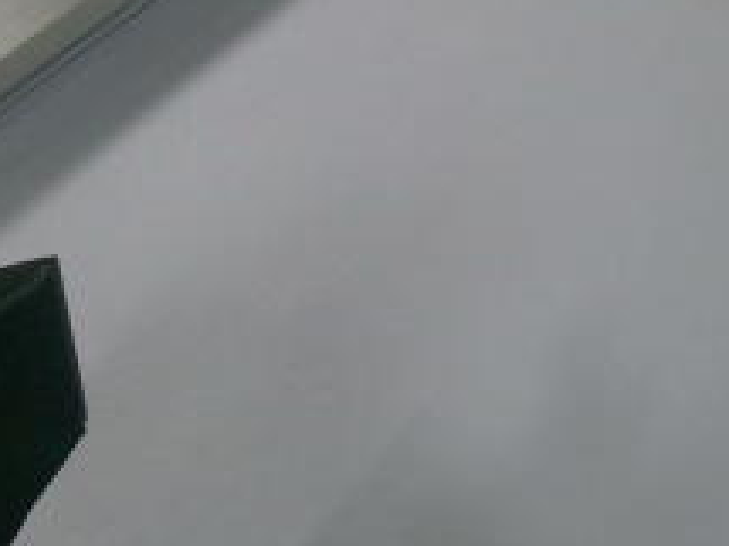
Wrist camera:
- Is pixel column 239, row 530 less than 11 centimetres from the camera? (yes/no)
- no
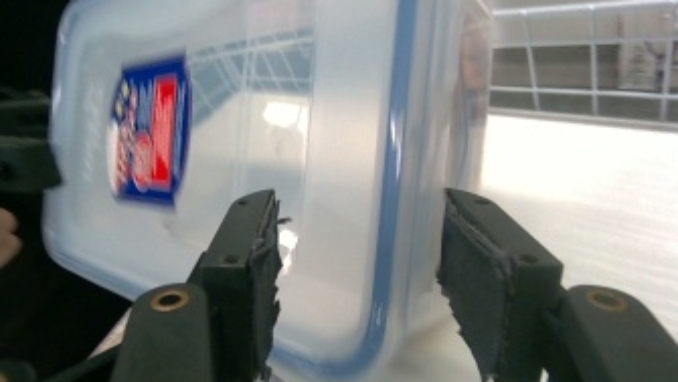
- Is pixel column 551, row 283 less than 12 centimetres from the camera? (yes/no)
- yes
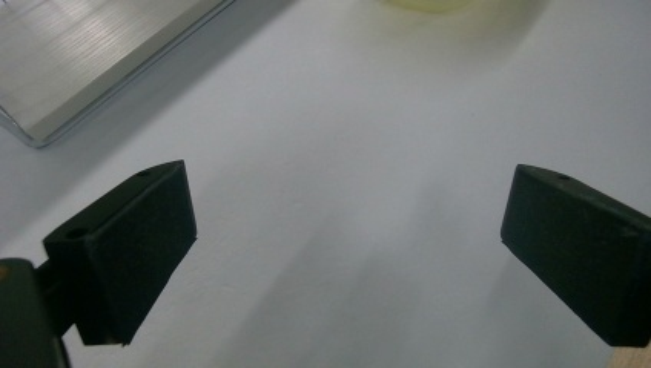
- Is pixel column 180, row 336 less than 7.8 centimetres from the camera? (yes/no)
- no
